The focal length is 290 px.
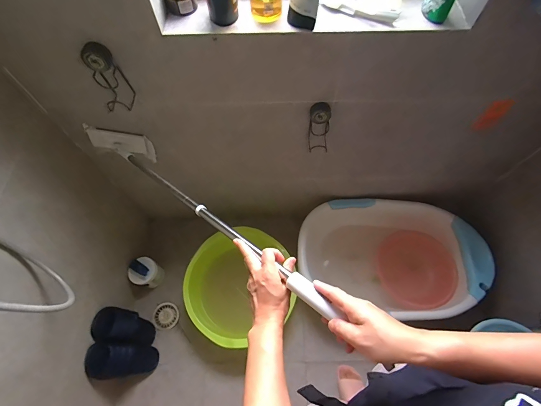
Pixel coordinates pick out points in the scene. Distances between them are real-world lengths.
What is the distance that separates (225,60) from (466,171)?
99.3cm

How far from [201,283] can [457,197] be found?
1106 mm

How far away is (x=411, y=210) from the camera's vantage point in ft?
4.188

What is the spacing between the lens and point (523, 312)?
3.644 ft

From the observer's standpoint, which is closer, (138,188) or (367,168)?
(367,168)

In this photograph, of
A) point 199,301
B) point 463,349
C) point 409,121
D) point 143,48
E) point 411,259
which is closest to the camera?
point 463,349

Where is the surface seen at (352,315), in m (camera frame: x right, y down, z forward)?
(0.103, 0.141, 0.363)

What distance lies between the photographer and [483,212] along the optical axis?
1.184 metres

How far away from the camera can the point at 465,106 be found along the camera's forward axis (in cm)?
92.1

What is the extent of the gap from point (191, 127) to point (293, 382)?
1030mm

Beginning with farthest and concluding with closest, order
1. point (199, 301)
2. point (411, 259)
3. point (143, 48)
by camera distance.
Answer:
point (411, 259), point (199, 301), point (143, 48)

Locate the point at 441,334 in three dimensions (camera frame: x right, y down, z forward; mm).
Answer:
(201, 155, 340)

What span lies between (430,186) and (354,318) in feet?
3.393

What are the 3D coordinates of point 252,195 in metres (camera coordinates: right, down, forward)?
(-0.077, -0.034, 1.282)

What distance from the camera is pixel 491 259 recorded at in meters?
1.171

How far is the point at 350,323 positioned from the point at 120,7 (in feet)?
2.301

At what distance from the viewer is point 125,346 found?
1054 millimetres

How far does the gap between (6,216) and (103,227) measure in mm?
415

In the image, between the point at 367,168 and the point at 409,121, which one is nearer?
the point at 409,121

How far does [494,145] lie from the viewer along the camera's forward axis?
3.388 ft

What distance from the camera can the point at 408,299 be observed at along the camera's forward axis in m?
1.187

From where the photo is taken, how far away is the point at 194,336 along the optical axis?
1.207m
